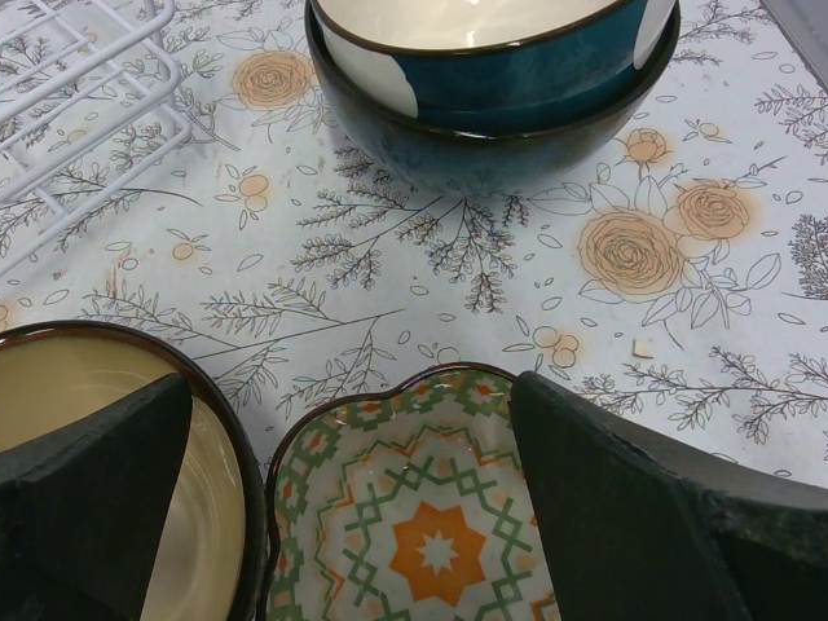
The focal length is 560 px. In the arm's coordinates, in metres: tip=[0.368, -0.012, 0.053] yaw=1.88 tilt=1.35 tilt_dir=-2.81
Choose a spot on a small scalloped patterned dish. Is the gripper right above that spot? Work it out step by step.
Small scalloped patterned dish: at (397, 459)
Where the gripper would land: (351, 398)
Error right in the picture ≈ 0.012 m
Error up in the picture ≈ -0.014 m
Picture right, in the arm's axes = (cos(yaw), sin(yaw)) = (cos(1.88), sin(1.88)) = (-0.304, 0.953)
Picture up, in the arm's axes = (-sin(yaw), cos(yaw)) = (-0.953, -0.304)
Move = error right × picture right + error up × picture up = 0.012 × (-0.304, 0.953) + (-0.014) × (-0.953, -0.304) = (0.010, 0.016) m
New position = tip + move = (0.368, -0.012) + (0.010, 0.016) = (0.378, 0.004) m
Distance to move = √(0.010² + 0.016²) = 0.019 m
Lined up (within 0.02 m)? 0.019 < 0.02, so yes
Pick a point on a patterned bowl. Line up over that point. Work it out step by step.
Patterned bowl: at (450, 162)
Where the gripper would land: (351, 398)
Error right in the picture ≈ 0.031 m
Error up in the picture ≈ 0.072 m
Picture right, in the arm's axes = (cos(yaw), sin(yaw)) = (cos(1.88), sin(1.88)) = (-0.304, 0.953)
Picture up, in the arm's axes = (-sin(yaw), cos(yaw)) = (-0.953, -0.304)
Move = error right × picture right + error up × picture up = 0.031 × (-0.304, 0.953) + 0.072 × (-0.953, -0.304) = (-0.078, 0.008) m
New position = tip + move = (0.368, -0.012) + (-0.078, 0.008) = (0.290, -0.004) m
Distance to move = √((-0.078)² + 0.008²) = 0.078 m
Lined up before moving (within 0.02 m)? 0.078 ≥ 0.02, so no
